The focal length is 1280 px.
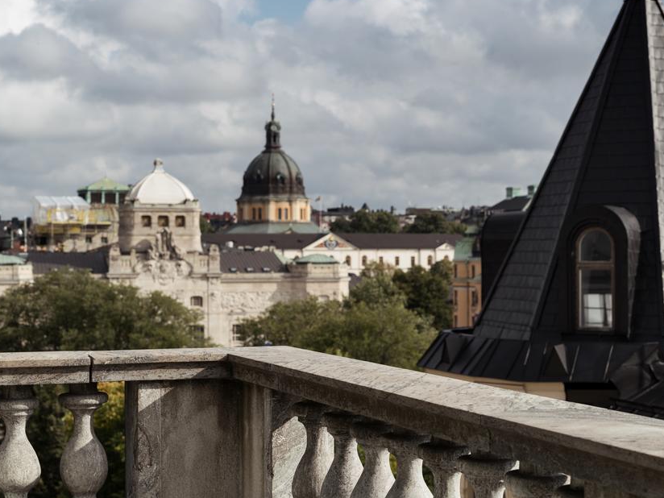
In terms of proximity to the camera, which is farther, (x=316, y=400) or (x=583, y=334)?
(x=583, y=334)

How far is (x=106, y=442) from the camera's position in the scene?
37.1 m

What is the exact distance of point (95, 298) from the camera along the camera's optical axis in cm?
7590

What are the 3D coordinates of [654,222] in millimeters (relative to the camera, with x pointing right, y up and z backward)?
(5389, 451, -21374)

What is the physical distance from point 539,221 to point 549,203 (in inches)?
15.6

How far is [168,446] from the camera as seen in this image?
4.63 m

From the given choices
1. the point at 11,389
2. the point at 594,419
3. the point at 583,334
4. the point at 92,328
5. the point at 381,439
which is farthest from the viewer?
the point at 92,328

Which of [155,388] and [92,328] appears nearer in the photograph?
[155,388]

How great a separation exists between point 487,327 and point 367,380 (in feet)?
65.9

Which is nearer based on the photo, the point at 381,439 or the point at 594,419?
the point at 594,419

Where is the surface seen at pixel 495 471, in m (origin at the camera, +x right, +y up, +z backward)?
(0.40, -0.54, -3.11)

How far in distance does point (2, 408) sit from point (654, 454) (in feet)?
8.24

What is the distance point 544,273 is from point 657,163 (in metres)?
2.69

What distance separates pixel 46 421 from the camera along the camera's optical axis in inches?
1977

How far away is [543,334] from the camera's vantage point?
2174 centimetres

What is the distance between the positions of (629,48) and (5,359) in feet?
65.6

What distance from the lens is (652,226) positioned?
21.4 metres

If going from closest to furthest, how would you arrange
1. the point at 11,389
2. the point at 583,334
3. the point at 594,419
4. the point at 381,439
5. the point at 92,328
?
the point at 594,419
the point at 381,439
the point at 11,389
the point at 583,334
the point at 92,328

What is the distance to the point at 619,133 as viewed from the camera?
73.3ft

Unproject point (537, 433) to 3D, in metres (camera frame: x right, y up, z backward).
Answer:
(0.46, -0.41, -2.87)

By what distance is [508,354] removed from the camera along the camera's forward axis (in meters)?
21.9

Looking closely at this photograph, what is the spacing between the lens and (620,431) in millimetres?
2744

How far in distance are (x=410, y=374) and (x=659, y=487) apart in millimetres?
1419
